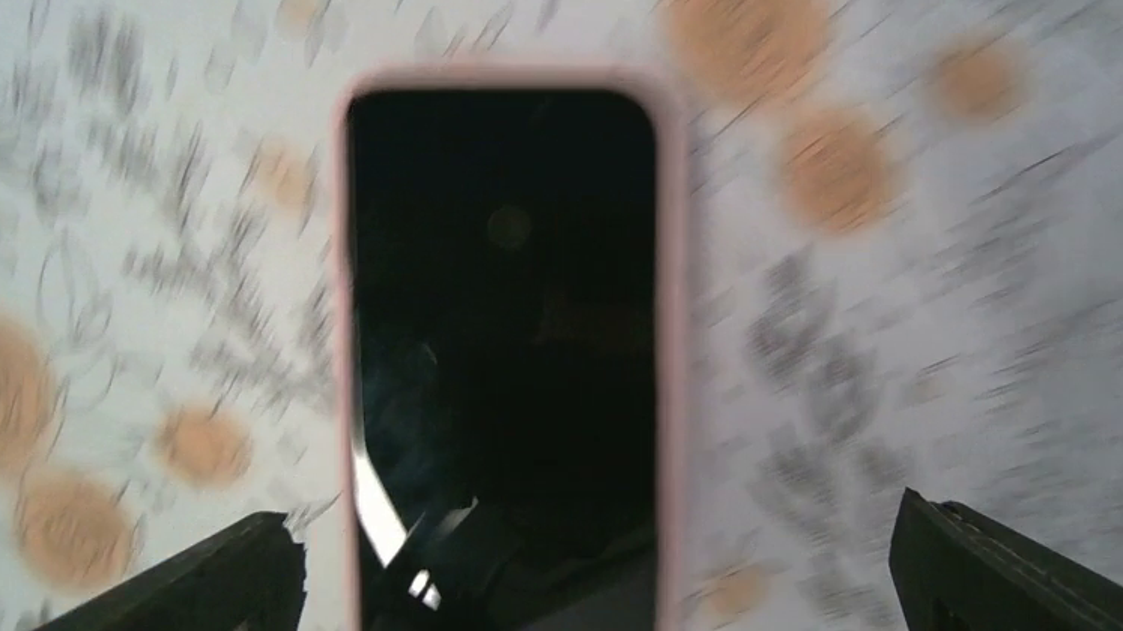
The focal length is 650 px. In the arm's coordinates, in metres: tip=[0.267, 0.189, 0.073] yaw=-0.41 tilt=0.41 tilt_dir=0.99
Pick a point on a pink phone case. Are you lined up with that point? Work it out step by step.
Pink phone case: pixel (635, 83)
Spot straight below the gripper: (595, 447)
Error right in the image ≈ 0.010 m
Error up in the image ≈ 0.086 m
Image right, in the arm's axes = (cos(yaw), sin(yaw)) = (cos(-0.41), sin(-0.41)) = (0.917, -0.399)
Image up, in the arm's axes = (-sin(yaw), cos(yaw)) = (0.399, 0.917)
Move = error right * image right + error up * image up = 0.010 * (0.917, -0.399) + 0.086 * (0.399, 0.917) = (0.043, 0.075) m
New position = tip + move = (0.267, 0.189) + (0.043, 0.075) = (0.310, 0.264) m
Distance to move = sqrt(0.043^2 + 0.075^2) = 0.086 m
Lined up (within 0.02 m)? 0.086 >= 0.02, so no
